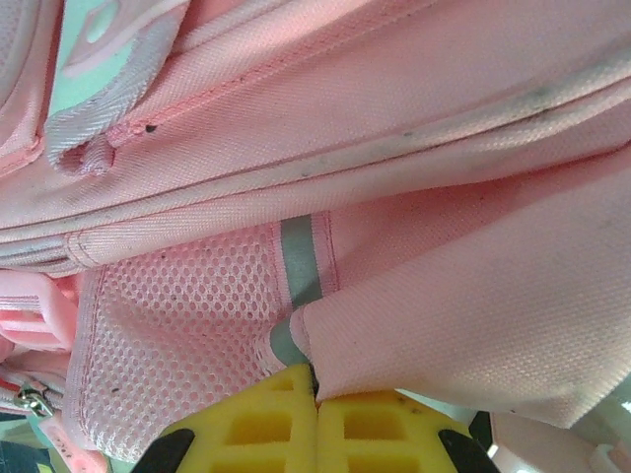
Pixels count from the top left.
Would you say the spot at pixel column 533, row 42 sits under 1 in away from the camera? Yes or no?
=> No
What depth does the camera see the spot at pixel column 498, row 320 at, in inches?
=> Approximately 3 in.
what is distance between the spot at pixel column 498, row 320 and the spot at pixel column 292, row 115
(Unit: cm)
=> About 6 cm apart.
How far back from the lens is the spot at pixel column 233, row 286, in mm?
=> The spot at pixel column 233, row 286 sits about 109 mm away.
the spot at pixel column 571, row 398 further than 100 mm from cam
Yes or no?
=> No
